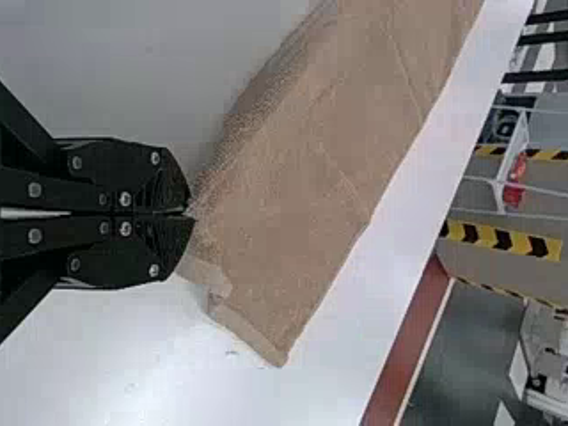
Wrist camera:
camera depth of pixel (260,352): 15 inches
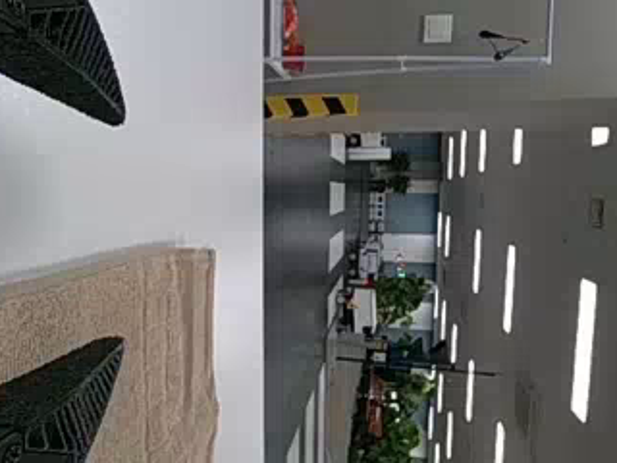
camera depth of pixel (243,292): 20 inches
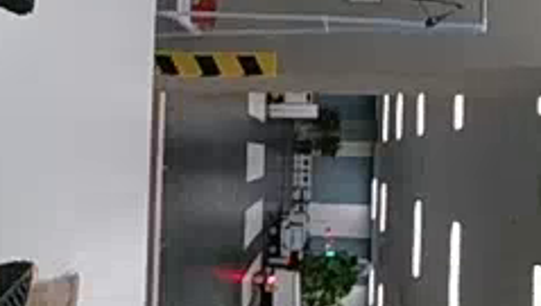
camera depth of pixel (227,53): 83 inches
